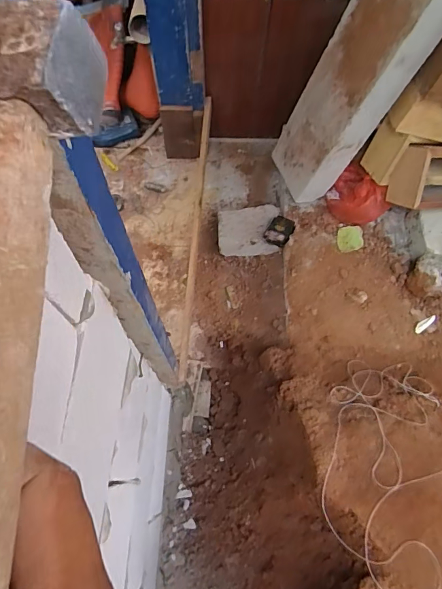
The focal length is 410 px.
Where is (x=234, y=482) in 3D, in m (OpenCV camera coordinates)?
(0.036, 0.486, 1.063)

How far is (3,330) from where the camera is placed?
9.2cm

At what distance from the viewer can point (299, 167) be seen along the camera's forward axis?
4.007 feet

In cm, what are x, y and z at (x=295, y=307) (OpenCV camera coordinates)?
(21.4, 3.8, 117.9)

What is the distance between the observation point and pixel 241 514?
101.0 centimetres

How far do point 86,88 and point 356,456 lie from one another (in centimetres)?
87.3

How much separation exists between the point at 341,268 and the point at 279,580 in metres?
0.795

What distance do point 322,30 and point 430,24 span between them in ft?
1.348

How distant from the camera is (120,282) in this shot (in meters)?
0.421

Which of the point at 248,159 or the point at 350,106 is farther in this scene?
the point at 248,159

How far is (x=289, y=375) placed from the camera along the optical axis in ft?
3.364

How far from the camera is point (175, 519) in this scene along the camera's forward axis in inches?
41.80

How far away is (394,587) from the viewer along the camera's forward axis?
0.685 metres

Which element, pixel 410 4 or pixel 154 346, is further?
pixel 410 4

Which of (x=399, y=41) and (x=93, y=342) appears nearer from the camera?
(x=93, y=342)

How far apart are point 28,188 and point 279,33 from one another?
52.29 inches

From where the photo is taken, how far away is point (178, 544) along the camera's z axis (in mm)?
1047

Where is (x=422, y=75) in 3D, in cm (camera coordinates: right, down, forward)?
(46.9, -51.0, 95.5)

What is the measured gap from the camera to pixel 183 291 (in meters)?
1.292

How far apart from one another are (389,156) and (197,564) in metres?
1.162

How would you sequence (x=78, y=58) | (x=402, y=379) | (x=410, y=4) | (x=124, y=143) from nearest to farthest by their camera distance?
(x=78, y=58) < (x=410, y=4) < (x=402, y=379) < (x=124, y=143)

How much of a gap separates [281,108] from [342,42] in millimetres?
437

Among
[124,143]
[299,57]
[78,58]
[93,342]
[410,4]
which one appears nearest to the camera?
[78,58]
